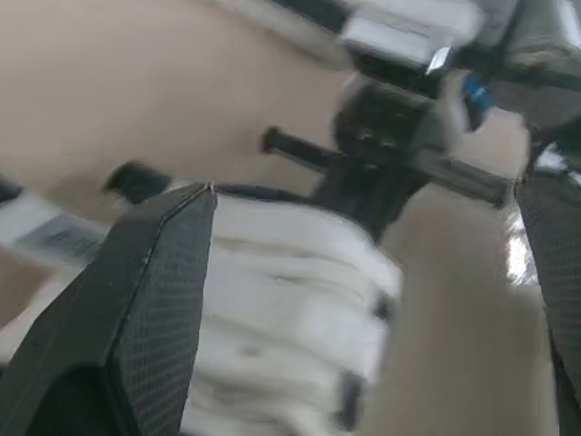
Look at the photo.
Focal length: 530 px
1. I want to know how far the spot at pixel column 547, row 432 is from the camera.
Seen from the camera, the spot at pixel column 547, row 432 lies at a depth of 27.4 cm.
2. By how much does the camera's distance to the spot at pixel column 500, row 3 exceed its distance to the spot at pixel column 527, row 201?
The depth gap between the spot at pixel column 527, row 201 and the farther spot at pixel column 500, row 3 is 17.6 cm.
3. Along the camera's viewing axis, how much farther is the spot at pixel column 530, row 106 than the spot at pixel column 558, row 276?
Relative to the spot at pixel column 558, row 276, the spot at pixel column 530, row 106 is further back by 22.8 cm.
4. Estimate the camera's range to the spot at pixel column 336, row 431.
In this image, the depth of the spot at pixel column 336, row 431 is roughly 14.7 cm.
